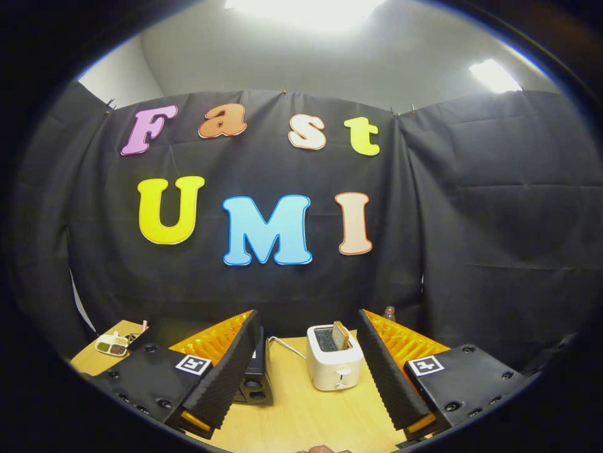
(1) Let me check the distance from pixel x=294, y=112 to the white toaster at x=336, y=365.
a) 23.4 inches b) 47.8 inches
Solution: b) 47.8 inches
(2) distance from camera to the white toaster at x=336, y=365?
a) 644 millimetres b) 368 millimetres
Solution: b) 368 millimetres
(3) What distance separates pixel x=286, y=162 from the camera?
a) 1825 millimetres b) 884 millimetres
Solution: b) 884 millimetres
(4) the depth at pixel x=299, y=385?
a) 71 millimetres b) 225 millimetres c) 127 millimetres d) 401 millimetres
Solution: d) 401 millimetres
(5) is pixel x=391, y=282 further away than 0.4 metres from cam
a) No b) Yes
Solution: b) Yes
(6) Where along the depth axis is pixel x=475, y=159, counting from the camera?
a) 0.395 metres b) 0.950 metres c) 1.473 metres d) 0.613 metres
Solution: d) 0.613 metres
